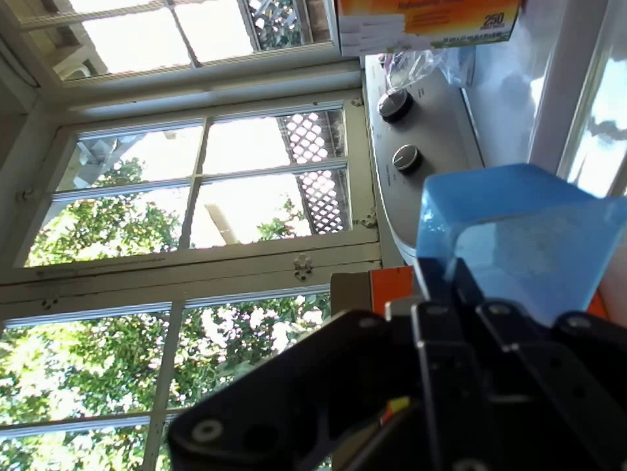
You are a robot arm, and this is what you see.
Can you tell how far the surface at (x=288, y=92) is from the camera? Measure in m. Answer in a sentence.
The estimated depth of the surface at (x=288, y=92) from the camera is 1.52 m.
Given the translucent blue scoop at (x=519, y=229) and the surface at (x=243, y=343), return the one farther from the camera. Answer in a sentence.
Of the translucent blue scoop at (x=519, y=229) and the surface at (x=243, y=343), the camera is farther from the surface at (x=243, y=343).
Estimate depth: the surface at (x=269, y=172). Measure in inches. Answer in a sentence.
The surface at (x=269, y=172) appears at a camera distance of 53 in.
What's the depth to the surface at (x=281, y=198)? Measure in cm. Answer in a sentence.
Along the camera's viewing axis, the surface at (x=281, y=198) is 133 cm out.
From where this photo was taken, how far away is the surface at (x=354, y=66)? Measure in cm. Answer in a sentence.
The surface at (x=354, y=66) lies at roughly 148 cm from the camera.
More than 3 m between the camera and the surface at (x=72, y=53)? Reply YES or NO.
NO
